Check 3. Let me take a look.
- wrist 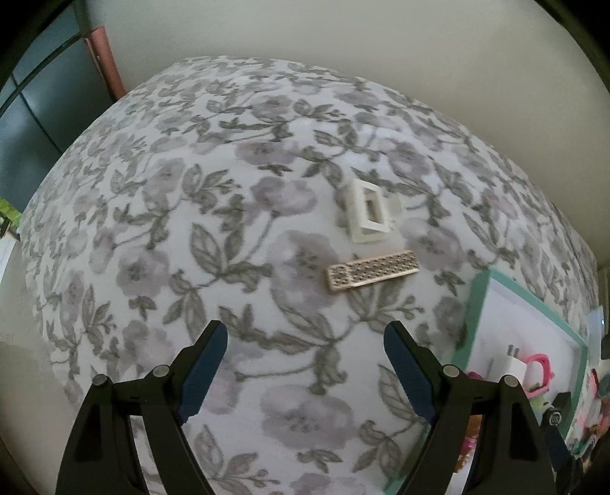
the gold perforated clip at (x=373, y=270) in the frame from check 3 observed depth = 184 mm.
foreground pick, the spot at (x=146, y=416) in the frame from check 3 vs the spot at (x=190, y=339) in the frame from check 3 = The spot at (x=146, y=416) in the frame from check 3.
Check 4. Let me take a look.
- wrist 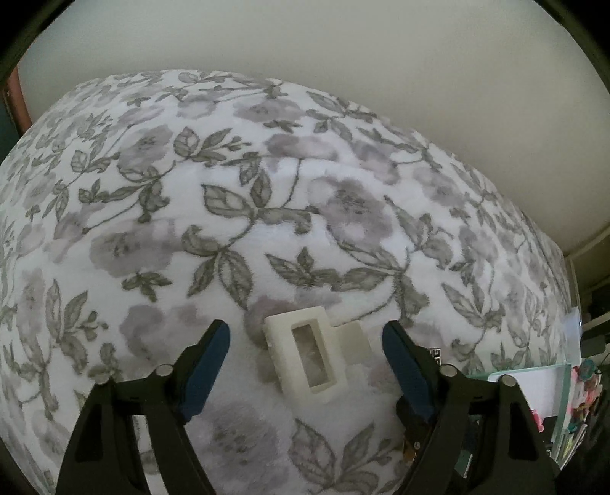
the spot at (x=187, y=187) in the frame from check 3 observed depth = 233 mm.
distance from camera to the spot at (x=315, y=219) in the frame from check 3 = 218 mm.
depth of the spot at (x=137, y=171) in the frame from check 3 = 250 mm.
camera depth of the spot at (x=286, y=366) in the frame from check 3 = 170 mm.
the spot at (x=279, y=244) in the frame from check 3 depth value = 208 mm.
